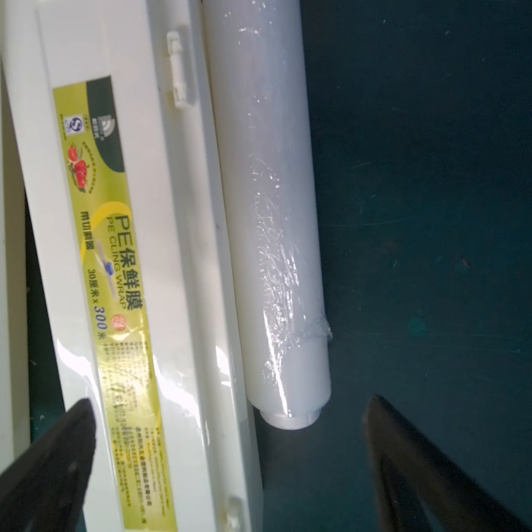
Operator: Is 300 millimetres more than the distance from the fingertips to the label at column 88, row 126? (Y/N)
Robot: Y
